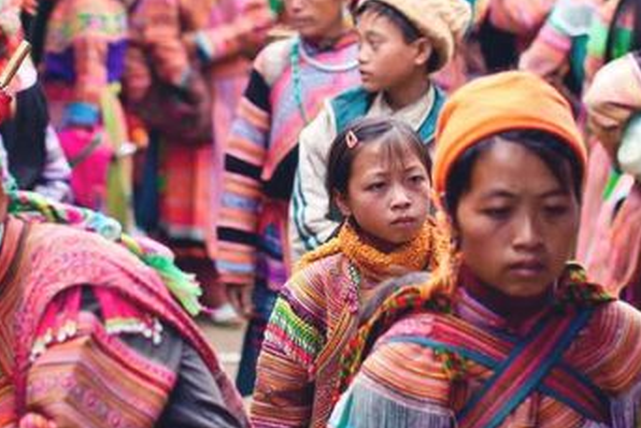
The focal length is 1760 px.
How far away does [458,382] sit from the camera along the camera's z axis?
2843 mm

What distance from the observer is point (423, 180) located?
442 cm

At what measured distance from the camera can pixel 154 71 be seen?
949 centimetres

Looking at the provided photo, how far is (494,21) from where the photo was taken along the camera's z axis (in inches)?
372

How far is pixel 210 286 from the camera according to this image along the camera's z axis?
977cm

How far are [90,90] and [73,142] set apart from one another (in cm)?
27

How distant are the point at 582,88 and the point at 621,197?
6.35ft

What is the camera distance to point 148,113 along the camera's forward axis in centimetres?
954

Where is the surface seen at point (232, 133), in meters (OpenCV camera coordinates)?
(-0.31, -0.28, 6.16)

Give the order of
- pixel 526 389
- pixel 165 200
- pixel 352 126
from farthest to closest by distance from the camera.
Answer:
1. pixel 165 200
2. pixel 352 126
3. pixel 526 389

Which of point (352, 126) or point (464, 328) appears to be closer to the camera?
point (464, 328)

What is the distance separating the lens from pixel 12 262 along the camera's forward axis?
109 inches

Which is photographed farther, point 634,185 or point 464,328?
point 634,185

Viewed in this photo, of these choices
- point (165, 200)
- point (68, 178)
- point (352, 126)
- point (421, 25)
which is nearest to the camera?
point (352, 126)

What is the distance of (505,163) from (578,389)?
1.27 feet

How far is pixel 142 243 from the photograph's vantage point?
304 cm

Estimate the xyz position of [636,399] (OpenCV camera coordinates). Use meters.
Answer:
(0.52, 0.30, 2.93)

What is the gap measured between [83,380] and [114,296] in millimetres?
158

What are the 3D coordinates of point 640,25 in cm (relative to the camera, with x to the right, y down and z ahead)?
(123, -73, 687)

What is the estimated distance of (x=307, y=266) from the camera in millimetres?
4386

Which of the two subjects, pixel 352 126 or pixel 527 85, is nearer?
pixel 527 85

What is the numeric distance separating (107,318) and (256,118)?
352 cm

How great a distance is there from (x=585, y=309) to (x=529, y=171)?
0.26 meters
